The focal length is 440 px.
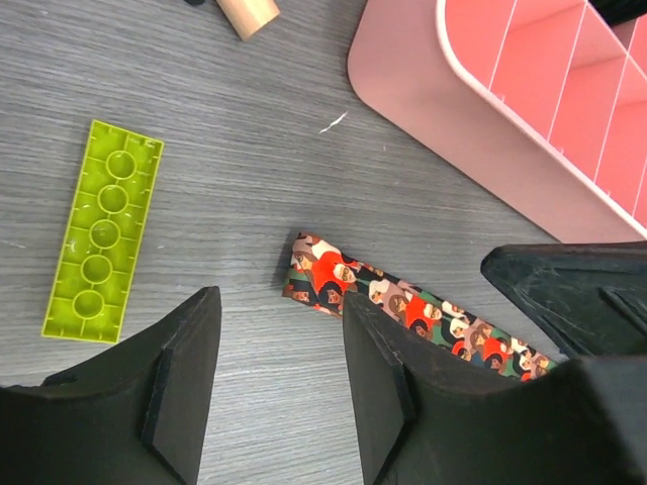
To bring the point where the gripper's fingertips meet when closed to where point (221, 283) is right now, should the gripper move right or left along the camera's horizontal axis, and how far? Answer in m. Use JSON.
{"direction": "left", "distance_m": 0.039}

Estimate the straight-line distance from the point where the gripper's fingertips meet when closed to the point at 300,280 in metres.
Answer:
0.088

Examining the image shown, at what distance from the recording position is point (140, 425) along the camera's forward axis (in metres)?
0.067

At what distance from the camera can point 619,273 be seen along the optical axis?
5.71 inches

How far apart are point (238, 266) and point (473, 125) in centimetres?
15.1

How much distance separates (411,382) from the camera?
7.3 centimetres

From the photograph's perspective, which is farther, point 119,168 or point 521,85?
point 521,85

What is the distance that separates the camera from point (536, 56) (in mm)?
299

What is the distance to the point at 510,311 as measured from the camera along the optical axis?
14.73 inches

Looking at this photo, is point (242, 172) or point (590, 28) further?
point (590, 28)

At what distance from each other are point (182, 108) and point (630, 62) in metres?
0.313

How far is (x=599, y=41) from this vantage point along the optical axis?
31.3 centimetres

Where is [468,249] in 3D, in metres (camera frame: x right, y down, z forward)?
(0.109, 0.005, 0.342)

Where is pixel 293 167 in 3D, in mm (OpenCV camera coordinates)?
(-18, -44, 254)

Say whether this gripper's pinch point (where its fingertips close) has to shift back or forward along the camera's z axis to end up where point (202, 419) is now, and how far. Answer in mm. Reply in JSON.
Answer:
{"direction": "back", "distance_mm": 30}

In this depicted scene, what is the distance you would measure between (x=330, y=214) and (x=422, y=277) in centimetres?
9.1

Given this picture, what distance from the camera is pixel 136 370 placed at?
0.248 ft

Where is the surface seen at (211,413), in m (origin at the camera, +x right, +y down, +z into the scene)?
(-0.061, 0.093, 0.232)

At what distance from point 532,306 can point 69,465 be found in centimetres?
15.1

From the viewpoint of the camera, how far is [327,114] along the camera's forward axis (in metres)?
0.265

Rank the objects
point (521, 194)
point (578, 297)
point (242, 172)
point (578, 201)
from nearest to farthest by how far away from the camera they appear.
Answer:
point (578, 297) → point (242, 172) → point (578, 201) → point (521, 194)

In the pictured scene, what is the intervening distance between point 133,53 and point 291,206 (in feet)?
0.372

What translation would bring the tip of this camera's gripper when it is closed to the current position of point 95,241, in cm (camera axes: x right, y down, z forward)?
(-8.6, -1.9, 3.7)

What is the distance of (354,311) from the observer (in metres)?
0.123

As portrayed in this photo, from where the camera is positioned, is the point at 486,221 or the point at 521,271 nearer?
the point at 521,271

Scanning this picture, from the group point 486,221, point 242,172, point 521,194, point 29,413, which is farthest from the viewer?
point 486,221

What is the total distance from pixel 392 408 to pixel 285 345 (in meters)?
0.181
